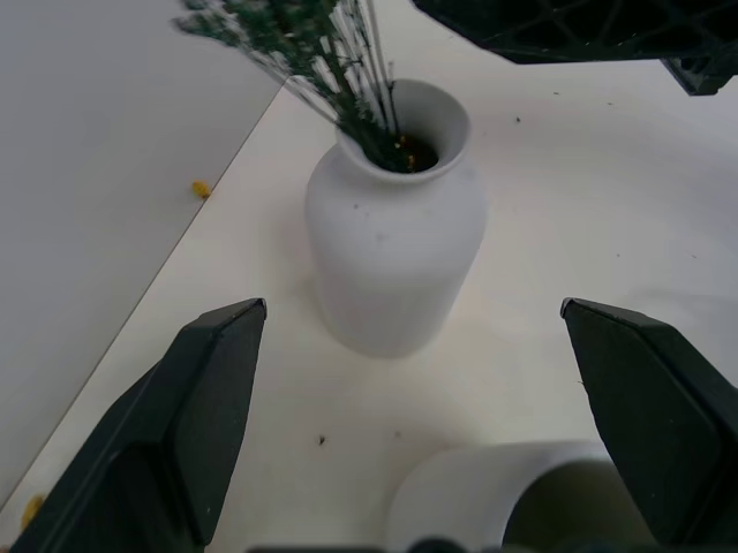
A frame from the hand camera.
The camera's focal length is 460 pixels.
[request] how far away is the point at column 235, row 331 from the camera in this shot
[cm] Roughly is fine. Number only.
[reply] 8
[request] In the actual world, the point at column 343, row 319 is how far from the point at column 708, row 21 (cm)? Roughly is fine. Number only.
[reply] 17
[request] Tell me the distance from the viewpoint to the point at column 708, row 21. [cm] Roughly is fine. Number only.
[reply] 9
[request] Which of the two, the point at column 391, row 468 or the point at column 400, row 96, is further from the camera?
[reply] point at column 391, row 468
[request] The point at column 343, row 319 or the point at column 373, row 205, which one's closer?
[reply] point at column 373, row 205
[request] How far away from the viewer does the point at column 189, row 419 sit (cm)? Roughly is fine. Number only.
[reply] 6
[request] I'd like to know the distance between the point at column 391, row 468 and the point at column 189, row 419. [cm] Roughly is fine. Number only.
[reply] 19
